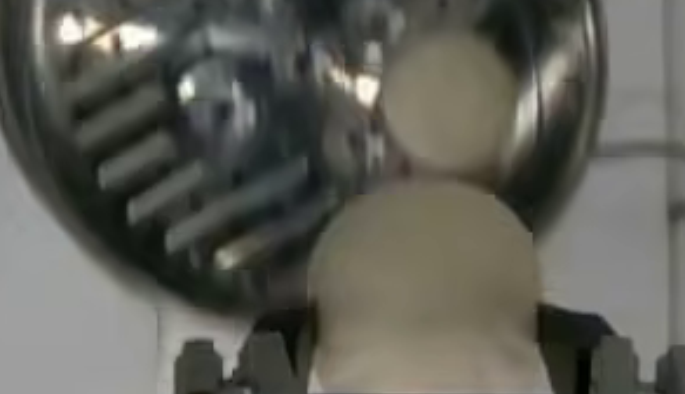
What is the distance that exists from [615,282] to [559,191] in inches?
10.28

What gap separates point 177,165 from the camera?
1.316 feet

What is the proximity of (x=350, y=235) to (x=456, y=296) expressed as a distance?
1.40 inches

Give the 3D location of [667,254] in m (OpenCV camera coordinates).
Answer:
(0.260, 0.046, 0.601)

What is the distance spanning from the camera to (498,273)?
0.733ft

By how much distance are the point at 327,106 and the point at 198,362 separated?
0.848 ft

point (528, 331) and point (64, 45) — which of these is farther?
point (64, 45)

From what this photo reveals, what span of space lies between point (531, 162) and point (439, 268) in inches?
7.05

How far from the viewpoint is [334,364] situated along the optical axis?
219 mm

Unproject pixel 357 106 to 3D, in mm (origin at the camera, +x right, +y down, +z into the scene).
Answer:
(9, -50, 423)

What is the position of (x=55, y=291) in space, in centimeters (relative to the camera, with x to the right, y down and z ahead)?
(-18.8, 6.1, 52.2)

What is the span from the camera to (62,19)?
38.4cm

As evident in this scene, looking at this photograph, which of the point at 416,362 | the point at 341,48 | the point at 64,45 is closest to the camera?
the point at 416,362

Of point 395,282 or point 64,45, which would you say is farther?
point 64,45

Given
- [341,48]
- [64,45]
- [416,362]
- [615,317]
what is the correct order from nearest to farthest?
[416,362] → [64,45] → [341,48] → [615,317]

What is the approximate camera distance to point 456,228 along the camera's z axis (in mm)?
223

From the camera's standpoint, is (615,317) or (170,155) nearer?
(170,155)

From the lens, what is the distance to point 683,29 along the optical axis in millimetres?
641

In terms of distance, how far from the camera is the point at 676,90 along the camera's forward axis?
2.073 feet

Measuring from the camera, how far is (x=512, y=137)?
39.6cm

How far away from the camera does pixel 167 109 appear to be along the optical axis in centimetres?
40.5

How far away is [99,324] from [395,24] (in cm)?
27.7

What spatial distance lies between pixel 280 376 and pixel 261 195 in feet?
0.769
